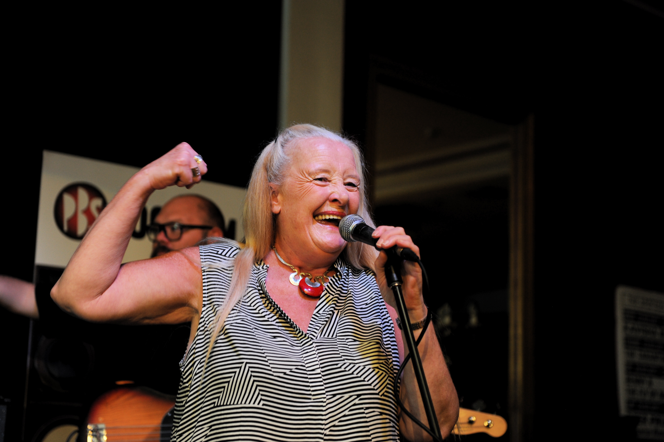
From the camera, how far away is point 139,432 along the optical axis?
7.25ft

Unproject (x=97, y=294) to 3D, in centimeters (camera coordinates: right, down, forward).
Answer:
(-52, 16, 146)

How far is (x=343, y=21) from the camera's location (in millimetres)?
3240

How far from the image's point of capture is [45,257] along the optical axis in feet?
7.45

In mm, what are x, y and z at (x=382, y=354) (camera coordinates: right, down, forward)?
(129, 340, 1692)

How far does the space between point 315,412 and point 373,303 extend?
0.40m

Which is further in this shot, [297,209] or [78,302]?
[297,209]

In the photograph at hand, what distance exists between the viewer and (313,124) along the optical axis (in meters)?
2.94

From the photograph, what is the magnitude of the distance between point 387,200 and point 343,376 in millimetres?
6438

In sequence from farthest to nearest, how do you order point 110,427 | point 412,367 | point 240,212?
1. point 240,212
2. point 110,427
3. point 412,367

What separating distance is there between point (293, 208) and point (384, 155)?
216 inches

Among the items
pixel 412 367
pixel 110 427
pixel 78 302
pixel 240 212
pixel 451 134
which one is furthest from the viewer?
pixel 451 134

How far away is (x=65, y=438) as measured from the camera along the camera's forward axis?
2227mm

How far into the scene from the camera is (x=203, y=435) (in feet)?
4.90

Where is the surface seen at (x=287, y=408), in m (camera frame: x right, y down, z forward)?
(-0.10, 0.42, 1.50)

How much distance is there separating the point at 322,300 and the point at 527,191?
2.52 m

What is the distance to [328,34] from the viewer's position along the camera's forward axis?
10.4ft

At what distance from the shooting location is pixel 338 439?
151 centimetres

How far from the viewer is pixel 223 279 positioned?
5.49 ft

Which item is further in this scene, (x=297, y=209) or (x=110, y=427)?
(x=110, y=427)

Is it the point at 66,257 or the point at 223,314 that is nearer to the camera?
the point at 223,314

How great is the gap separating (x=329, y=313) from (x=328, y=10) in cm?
195

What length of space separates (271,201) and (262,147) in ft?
3.50
